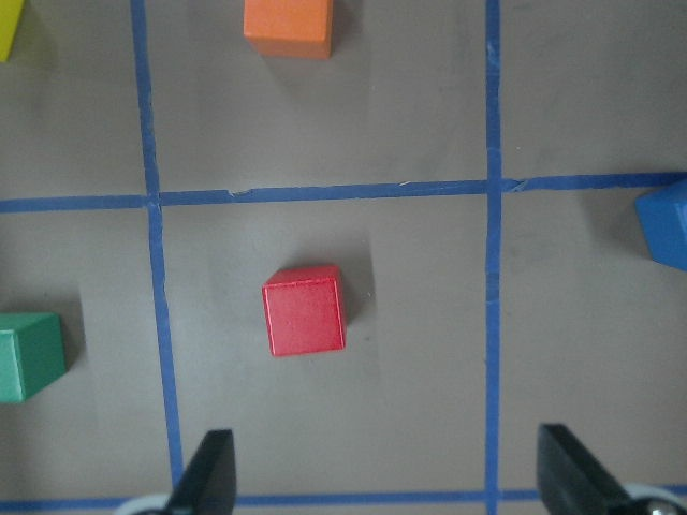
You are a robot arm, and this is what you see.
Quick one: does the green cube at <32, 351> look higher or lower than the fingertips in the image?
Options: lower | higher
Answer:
higher
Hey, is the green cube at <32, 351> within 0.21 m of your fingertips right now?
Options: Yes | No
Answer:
No
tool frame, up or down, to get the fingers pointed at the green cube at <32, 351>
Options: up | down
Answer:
down
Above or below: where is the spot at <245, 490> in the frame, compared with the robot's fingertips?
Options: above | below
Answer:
below
